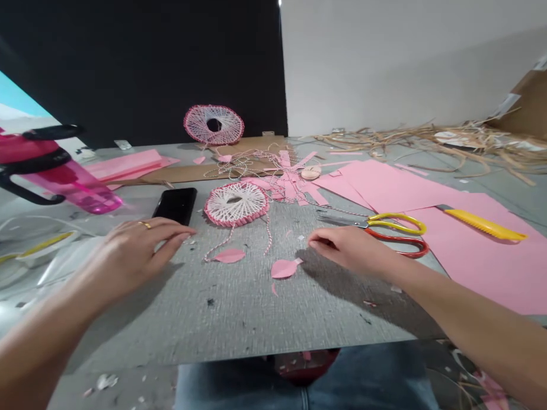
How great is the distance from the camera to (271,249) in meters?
0.338

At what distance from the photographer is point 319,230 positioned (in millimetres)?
272

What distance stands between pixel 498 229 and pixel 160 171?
0.845 m

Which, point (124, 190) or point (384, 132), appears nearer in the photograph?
point (124, 190)

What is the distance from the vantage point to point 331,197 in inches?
17.13

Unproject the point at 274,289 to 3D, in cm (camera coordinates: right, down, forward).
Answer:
(0.3, 16.8, 27.9)

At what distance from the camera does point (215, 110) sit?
0.679m

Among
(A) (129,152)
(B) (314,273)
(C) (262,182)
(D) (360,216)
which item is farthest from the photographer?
(A) (129,152)

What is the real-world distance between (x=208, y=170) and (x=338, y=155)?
42.4cm

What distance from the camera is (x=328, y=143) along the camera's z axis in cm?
70.1

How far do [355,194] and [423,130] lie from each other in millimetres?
615

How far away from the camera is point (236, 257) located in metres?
0.334

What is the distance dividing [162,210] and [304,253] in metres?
0.334

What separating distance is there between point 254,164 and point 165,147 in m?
0.435

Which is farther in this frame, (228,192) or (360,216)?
(228,192)

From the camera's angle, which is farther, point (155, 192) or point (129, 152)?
point (129, 152)

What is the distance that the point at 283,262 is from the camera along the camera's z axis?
310mm

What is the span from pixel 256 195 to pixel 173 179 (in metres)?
0.280

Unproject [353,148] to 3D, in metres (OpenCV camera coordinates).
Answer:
(0.289, -0.268, 0.646)

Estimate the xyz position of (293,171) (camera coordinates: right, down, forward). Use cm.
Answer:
(6.0, -12.9, 54.3)

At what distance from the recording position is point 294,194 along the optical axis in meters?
0.457

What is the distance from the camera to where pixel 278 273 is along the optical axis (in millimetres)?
297

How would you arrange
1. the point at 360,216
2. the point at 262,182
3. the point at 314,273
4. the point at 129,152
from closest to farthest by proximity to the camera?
the point at 314,273 < the point at 360,216 < the point at 262,182 < the point at 129,152
